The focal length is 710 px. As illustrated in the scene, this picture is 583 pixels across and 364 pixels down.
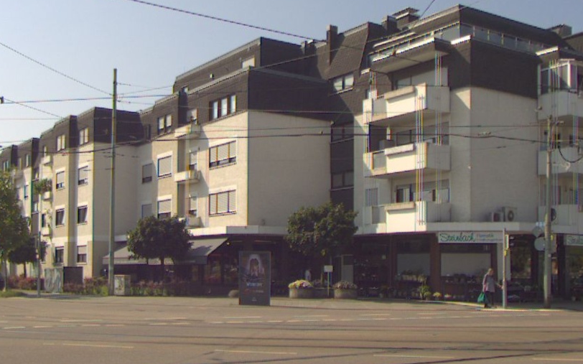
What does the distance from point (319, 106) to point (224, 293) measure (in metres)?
9.89

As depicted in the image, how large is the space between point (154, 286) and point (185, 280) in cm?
182

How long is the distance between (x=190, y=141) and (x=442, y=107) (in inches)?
621

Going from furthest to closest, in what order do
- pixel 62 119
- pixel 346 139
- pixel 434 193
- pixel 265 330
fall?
pixel 62 119, pixel 346 139, pixel 434 193, pixel 265 330

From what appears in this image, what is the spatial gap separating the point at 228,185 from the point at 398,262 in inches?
410

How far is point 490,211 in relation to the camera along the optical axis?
3599 centimetres

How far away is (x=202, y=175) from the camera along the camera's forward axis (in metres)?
43.5

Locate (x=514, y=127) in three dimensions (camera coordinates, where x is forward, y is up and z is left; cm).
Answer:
(3855, 257, -1108)

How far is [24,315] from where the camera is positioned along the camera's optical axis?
18590 mm

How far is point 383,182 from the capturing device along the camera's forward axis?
4013 cm

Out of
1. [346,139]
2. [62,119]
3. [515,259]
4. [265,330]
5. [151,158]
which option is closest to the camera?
[265,330]

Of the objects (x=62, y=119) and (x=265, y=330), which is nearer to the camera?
(x=265, y=330)

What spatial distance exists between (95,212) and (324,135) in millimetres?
17048

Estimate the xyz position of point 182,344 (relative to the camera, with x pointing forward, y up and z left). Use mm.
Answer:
(12671, -2870, 1993)

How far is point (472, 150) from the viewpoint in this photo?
36.3 metres

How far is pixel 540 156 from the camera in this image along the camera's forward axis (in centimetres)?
3900

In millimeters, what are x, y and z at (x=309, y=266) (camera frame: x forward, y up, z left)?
(42471, -4791, -1003)

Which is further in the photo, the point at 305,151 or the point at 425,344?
the point at 305,151

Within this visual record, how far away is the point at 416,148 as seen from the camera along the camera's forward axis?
36.1 meters

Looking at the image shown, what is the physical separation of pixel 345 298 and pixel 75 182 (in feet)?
86.4

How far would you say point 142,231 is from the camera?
37478 millimetres

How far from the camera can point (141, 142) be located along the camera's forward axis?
1974 inches

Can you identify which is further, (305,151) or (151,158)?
(151,158)
